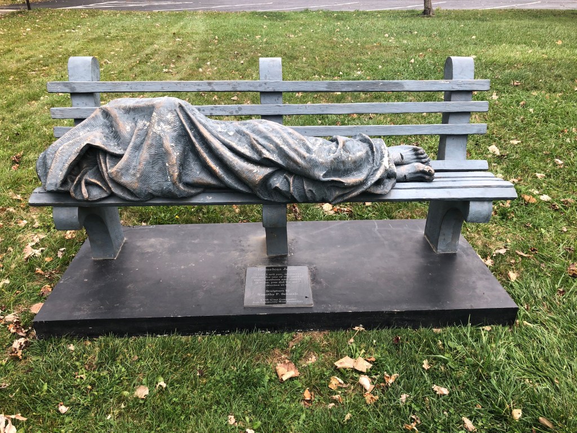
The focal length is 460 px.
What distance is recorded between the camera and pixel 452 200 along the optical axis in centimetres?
290

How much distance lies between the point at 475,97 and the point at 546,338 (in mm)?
4250

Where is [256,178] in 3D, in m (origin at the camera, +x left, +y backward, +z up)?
(0.18, -2.65, 0.22)

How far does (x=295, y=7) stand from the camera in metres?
14.6

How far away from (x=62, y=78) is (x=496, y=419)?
7819mm

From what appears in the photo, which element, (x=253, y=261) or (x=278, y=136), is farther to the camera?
(x=253, y=261)

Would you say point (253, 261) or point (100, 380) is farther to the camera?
point (253, 261)

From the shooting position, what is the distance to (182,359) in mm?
2719

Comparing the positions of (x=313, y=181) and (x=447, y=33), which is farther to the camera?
(x=447, y=33)

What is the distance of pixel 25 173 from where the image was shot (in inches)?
190

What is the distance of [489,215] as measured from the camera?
2951 millimetres

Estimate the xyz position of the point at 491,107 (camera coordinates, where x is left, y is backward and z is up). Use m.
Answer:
(-2.61, -5.96, 1.40)

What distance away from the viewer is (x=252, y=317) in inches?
113

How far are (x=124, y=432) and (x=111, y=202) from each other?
4.12 feet

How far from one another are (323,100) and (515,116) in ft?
8.24

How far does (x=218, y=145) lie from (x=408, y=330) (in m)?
1.62

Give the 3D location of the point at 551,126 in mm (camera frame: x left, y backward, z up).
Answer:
(-3087, -5441, 1062)

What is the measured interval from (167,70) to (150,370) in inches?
250

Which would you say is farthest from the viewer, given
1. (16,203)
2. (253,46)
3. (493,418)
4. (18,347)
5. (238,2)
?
(238,2)

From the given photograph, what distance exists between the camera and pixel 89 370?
2656 mm

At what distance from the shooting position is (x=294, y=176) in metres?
2.71

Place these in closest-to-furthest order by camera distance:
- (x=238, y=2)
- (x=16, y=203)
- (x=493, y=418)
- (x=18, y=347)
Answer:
(x=493, y=418)
(x=18, y=347)
(x=16, y=203)
(x=238, y=2)

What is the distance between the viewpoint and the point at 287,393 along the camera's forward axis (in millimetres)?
2521
